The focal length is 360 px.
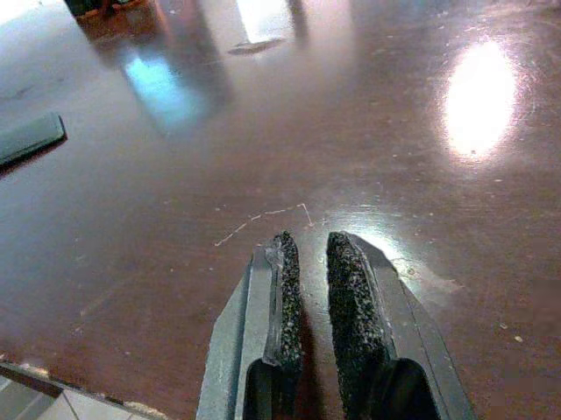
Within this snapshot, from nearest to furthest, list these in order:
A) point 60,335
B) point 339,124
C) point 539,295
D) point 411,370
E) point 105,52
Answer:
point 411,370
point 539,295
point 60,335
point 339,124
point 105,52

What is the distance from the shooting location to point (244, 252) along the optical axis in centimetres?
14.2

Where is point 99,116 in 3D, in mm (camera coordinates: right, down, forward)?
(-142, -73, 283)

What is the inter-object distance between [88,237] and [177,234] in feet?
0.165

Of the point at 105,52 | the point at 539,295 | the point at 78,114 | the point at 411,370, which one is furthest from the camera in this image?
the point at 105,52

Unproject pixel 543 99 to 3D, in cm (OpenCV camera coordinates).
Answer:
(12.1, -5.0, 16.3)

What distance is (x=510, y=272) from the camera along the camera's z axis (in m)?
0.109

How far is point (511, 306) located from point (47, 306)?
0.548 ft

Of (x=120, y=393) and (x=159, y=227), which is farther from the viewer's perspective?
(x=159, y=227)

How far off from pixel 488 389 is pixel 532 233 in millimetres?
55

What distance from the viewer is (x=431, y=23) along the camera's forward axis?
24.4 centimetres

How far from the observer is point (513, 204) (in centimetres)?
12.6

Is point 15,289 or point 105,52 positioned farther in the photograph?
point 105,52

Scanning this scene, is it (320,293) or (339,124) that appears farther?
(339,124)

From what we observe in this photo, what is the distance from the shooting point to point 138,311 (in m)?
0.133

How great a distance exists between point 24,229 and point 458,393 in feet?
0.698

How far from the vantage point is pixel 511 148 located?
0.146m

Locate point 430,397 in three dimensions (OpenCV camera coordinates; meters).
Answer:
(0.026, 0.032, 0.061)

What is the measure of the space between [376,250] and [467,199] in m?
0.063

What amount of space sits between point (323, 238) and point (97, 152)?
0.600 ft

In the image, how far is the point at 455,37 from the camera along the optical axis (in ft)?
0.745

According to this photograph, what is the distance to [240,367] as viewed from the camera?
2.58 inches

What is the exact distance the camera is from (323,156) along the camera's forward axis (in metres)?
0.170
